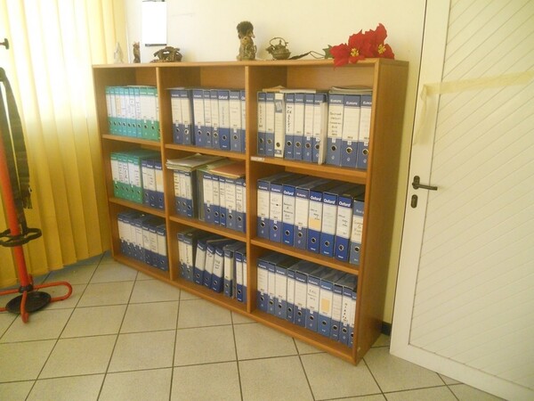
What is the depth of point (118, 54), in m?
3.00
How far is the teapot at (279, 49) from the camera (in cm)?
227.7
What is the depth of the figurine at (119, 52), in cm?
303.2
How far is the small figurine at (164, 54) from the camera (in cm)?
280.6
